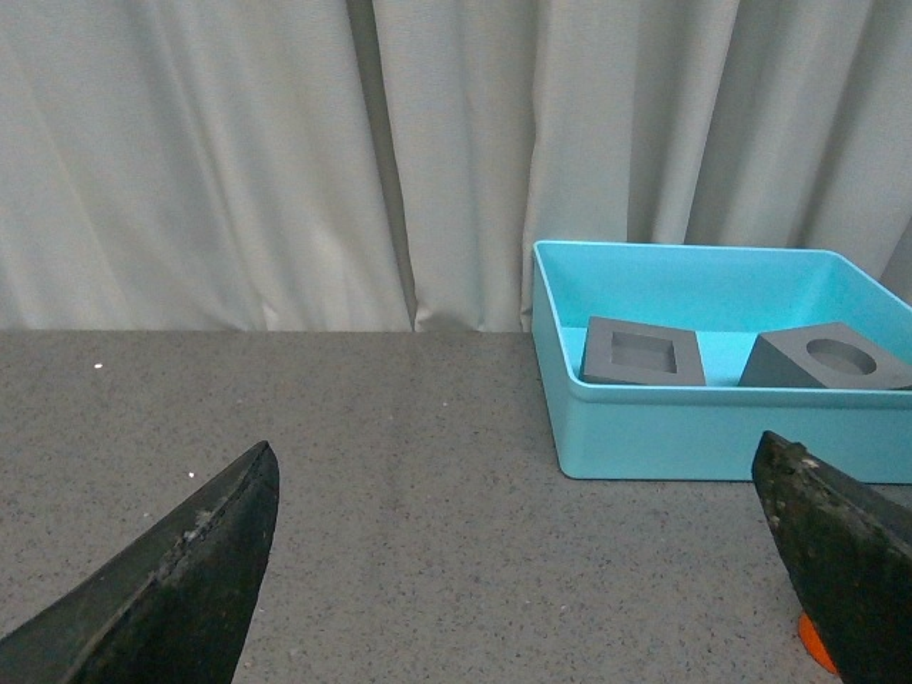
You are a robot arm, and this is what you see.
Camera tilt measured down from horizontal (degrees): 33°
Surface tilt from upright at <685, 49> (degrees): 5°
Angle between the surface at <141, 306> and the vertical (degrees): 4°
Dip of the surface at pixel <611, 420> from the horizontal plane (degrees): 84°
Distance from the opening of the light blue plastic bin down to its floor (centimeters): 10.1 cm
